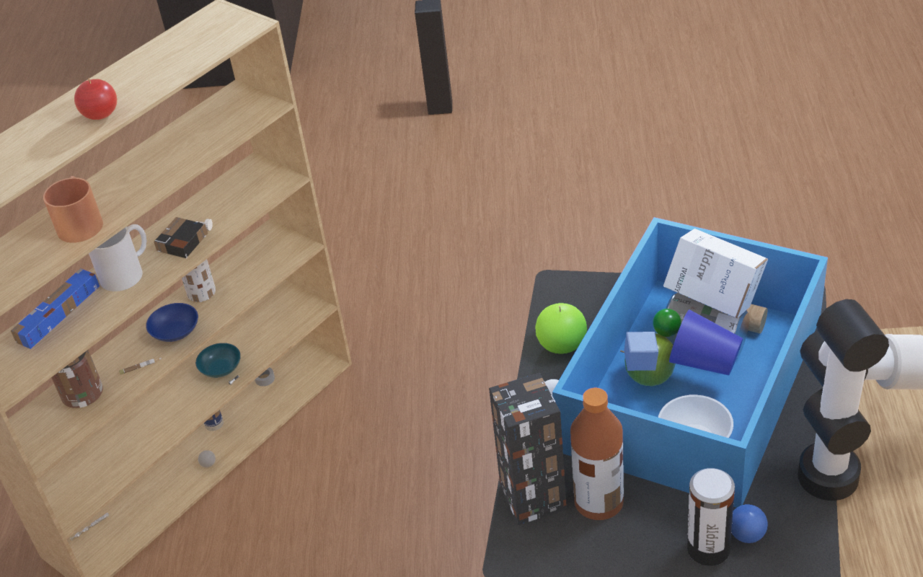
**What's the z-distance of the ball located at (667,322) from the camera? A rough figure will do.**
The camera is 1.8 m from the ball located at (667,322).

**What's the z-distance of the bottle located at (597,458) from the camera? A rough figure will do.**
The camera is 1.6 m from the bottle located at (597,458).

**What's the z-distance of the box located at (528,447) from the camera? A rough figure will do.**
The camera is 1.6 m from the box located at (528,447).

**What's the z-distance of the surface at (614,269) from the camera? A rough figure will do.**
The camera is 3.4 m from the surface at (614,269).

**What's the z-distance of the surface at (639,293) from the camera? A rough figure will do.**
The camera is 2.0 m from the surface at (639,293).

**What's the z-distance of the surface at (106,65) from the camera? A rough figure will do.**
The camera is 4.4 m from the surface at (106,65).

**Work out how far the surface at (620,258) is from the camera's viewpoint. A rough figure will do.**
The camera is 3.5 m from the surface at (620,258).

